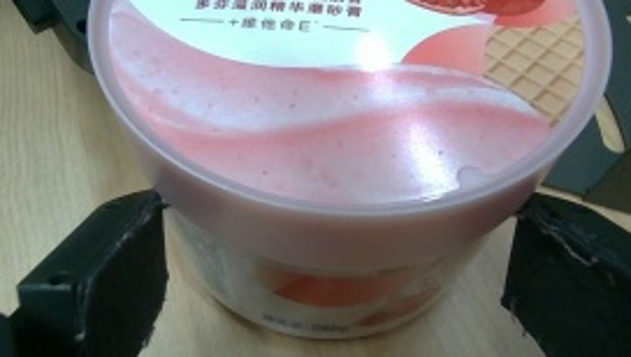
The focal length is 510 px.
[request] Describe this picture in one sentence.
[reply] A round plastic tub with a pink and white lid printed with Chinese text sits on a light wooden surface between two black gripper fingers.
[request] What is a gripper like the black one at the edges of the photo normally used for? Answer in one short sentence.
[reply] It is used to grasp and hold objects.
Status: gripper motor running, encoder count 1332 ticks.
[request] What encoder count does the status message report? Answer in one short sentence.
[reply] The encoder count is 1332 ticks.
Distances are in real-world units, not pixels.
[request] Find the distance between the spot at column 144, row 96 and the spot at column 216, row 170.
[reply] ~17 millimetres
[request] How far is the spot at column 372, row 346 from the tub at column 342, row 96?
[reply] ~84 millimetres
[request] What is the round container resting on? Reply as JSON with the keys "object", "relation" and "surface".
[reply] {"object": "round container", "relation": "on", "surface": "light wooden surface"}
